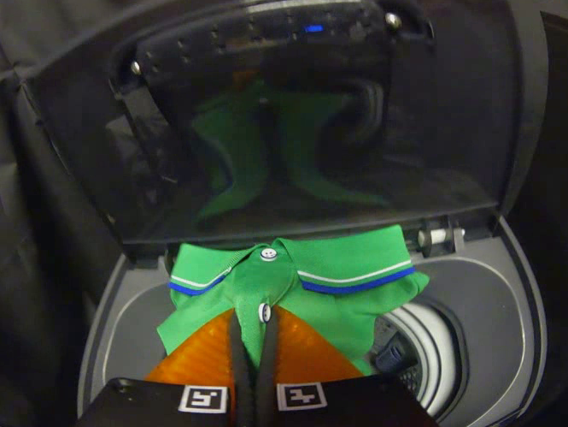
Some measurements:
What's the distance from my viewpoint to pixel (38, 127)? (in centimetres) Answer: It's roughly 39.3 centimetres from the lens.
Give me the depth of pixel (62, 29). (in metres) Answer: That's 0.313 metres.
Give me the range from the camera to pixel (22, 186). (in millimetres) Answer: Its depth is about 389 millimetres.
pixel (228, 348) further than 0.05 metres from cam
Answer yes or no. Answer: yes
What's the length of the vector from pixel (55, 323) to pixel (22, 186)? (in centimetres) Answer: Estimated: 37.8 centimetres.
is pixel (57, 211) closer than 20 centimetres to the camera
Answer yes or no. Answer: no
